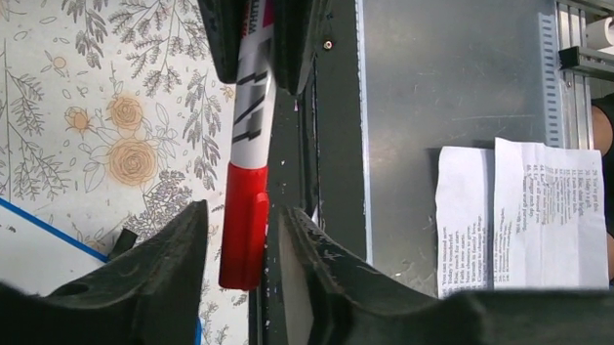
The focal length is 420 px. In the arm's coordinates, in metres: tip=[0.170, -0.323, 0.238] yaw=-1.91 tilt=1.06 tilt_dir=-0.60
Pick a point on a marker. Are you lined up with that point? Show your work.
Marker: pixel (247, 198)
Going straight down, the gripper lands at: (134, 217)
Offset right in the picture ~ -0.013 m, after correcting for the viewing angle (in raw pixels, the point is right of the landing spot)
Offset up in the picture ~ 0.005 m
Picture right, in the arm's axes = (cos(yaw), sin(yaw)) = (cos(-1.91), sin(-1.91)) = (-0.333, -0.943)
Picture up, in the arm's axes = (-sin(yaw), cos(yaw)) = (0.943, -0.333)
Move = offset right * picture right + offset up * picture up = -0.013 * (-0.333, -0.943) + 0.005 * (0.943, -0.333) = (0.009, 0.011) m
Goal = tip + move = (0.170, -0.323) + (0.009, 0.011) = (0.179, -0.312) m
Length of the move = sqrt(0.009**2 + 0.011**2) = 0.014 m
Lined up (within 0.02 m)? 0.014 < 0.02, so yes
